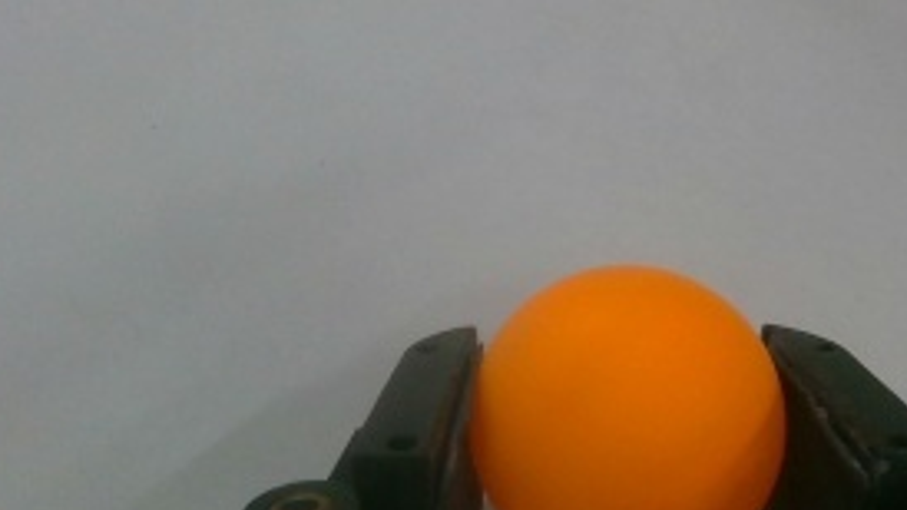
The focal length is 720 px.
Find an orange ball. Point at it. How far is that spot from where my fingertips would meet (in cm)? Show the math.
Where the fingertips would meet: pixel (611, 389), depth: about 11.4 cm
Orange ball: pixel (630, 395), depth: about 7.6 cm
Forward = object depth - fingertip depth = 7.6 - 11.4 = -3.8 cm
Right of the fingertips: about -0.1 cm
Down from the fingertips: about -0.2 cm
Total distance = sqrt(forward^2 + right^2 + down^2) = sqrt((-3.8)^2 + (-0.1)^2 + (-0.2)^2) = 3.8 cm
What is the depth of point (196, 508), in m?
0.114
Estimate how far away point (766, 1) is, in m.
0.222
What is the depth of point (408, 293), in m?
0.143
